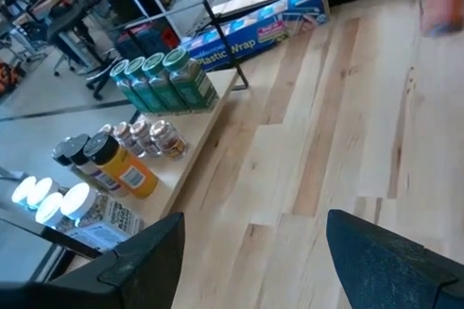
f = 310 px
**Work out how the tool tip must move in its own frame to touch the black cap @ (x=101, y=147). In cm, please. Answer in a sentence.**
It's 17.5 cm to the left, 5.2 cm down and 29.8 cm forward in the gripper's frame.

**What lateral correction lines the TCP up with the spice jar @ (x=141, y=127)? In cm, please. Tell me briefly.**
Best guess: 14.5 cm to the left.

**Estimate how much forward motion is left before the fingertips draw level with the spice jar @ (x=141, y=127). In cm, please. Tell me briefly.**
39.1 cm or so.

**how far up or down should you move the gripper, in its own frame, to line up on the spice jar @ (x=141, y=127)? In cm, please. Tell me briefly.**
You'd move 4.3 cm down.

